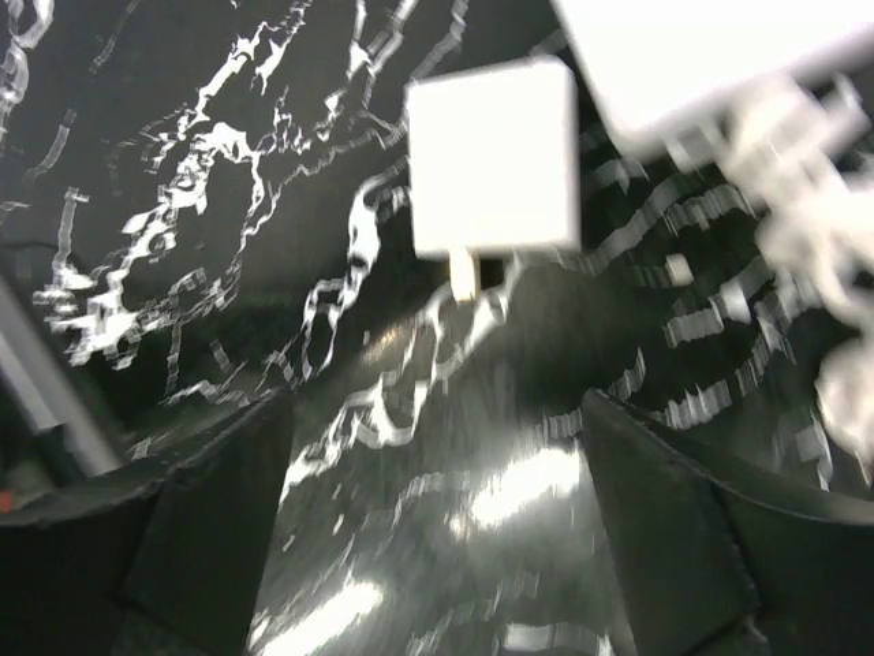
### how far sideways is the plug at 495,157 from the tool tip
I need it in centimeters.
1.9 cm right.

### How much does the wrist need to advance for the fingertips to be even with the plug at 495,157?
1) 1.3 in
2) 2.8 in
2

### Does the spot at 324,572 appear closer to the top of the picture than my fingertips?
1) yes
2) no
2

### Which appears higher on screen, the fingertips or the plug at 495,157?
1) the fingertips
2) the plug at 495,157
2

